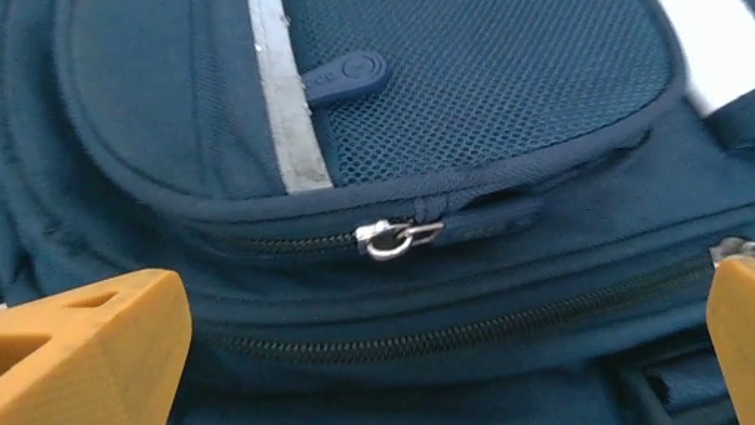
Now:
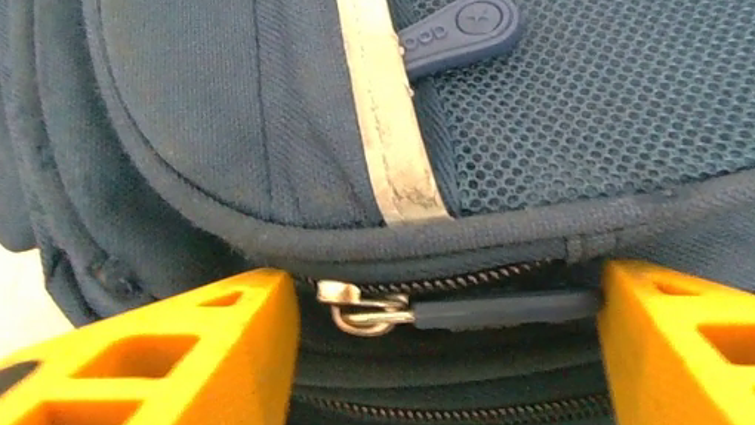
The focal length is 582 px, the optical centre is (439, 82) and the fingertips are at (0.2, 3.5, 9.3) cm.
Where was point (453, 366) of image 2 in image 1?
[341, 307]
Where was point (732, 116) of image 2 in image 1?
[521, 122]
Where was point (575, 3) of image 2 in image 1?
[425, 58]
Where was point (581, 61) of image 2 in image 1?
[427, 94]
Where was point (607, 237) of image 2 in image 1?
[440, 198]
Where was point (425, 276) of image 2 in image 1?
[318, 232]
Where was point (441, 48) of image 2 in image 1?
[332, 86]
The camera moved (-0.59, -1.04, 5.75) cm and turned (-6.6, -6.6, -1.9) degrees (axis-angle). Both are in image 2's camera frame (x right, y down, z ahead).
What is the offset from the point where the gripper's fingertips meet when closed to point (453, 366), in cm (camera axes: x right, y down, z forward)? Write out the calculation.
Same point in image 1: (341, 307)
Lens distortion: small
With the camera's turn undone = (341, 307) rotated by (6.6, 6.6, 1.9) degrees = (405, 228)
Shift in y = 228 − 366 = -138 px
Pixels from centre = 228 − 82 = 146 px
Depth = (focal length × move down − pixels from centre × move ahead) / shift = (582 × (-1.04) − 146 × 5.75) / (-138) = (-605.28 − 839.5) / (-138) = -1444.78 / (-138) = 10.5 cm
Right of the camera = (x − centre x) × depth / focal length = (453 − 439) × 10.5 / 582 = 0.3 cm
Down from the camera = (y − centre y) × depth / focal length = (366 − 82) × 10.5 / 582 = 5.1 cm
From the fingertips = (right, down, depth) − fingertips = (0.3, 5.1, 10.5) − (0.2, 3.5, 9.3) = (0.1, 1.6, 1.2) cm
Between the fingers? no
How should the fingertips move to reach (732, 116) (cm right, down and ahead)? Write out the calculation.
Same point in image 1: (521, 122)
Lens distortion: small
With the camera's turn undone = (521, 122) rotated by (6.6, 6.6, 1.9) degrees = (590, 59)
Shift in x = 590 − 732 = -142 px
Pixels from centre = 590 − 439 = 151 px
Depth = (focal length × move right − pixels from centre × move ahead) / shift = (582 × (-0.59) − 151 × 5.75) / (-142) = (-343.38 − 868.25) / (-142) = -1211.63 / (-142) = 8.5 cm
Right of the camera = (x − centre x) × depth / focal length = (732 − 439) × 8.5 / 582 = 4.3 cm
Down from the camera = (y − centre y) × depth / focal length = (116 − 82) × 8.5 / 582 = 0.5 cm
From the fingertips = (right, down, depth) − fingertips = (4.3, 0.5, 8.5) − (0.2, 3.5, 9.3) = (4.1, -3.0, -0.8) cm
Between the fingers? no
